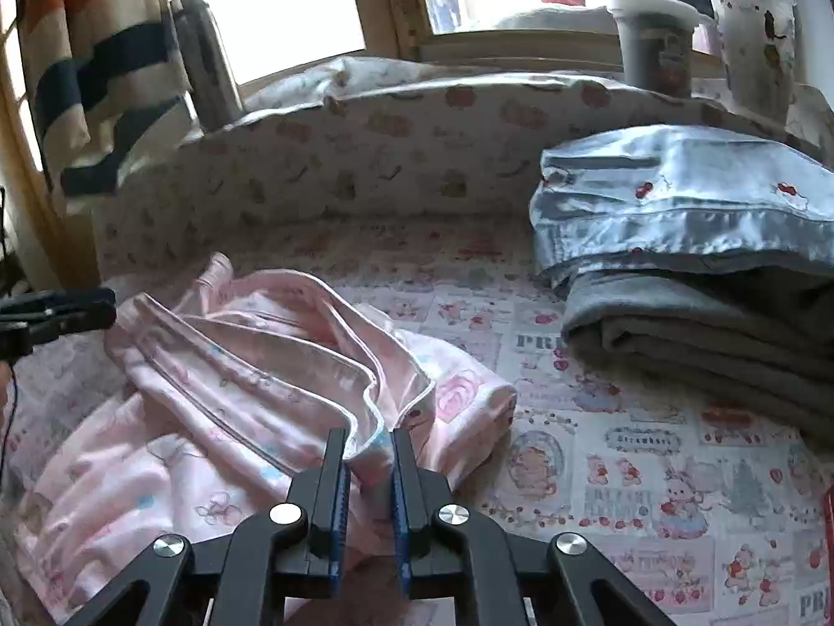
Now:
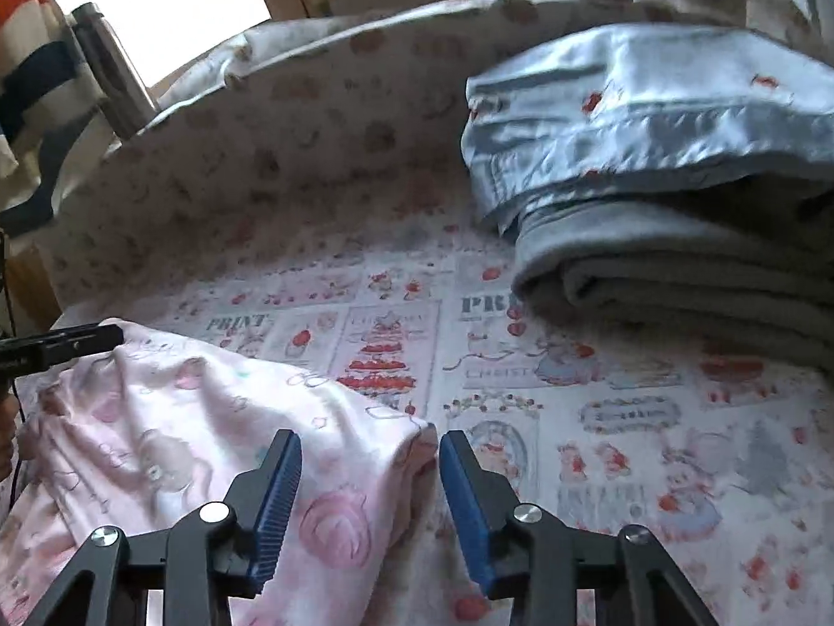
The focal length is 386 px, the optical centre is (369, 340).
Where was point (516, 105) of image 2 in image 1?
[582, 181]
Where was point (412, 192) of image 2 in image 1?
[477, 238]
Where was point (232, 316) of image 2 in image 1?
hidden
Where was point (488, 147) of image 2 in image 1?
[553, 214]
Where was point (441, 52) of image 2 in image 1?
[522, 119]
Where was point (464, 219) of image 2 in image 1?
[523, 270]
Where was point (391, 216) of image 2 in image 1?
[458, 257]
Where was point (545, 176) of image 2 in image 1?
[598, 246]
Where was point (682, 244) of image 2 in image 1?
[698, 315]
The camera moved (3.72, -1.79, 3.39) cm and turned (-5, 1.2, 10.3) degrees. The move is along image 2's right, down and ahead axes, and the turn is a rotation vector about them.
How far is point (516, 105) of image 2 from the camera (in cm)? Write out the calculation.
Same point in image 1: (582, 181)
Lens distortion: too large to triangulate
Estimated depth ≈ 19.9 cm
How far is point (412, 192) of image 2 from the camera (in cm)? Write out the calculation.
Same point in image 1: (477, 238)
Lens distortion: too large to triangulate
Estimated depth ≈ 30.1 cm
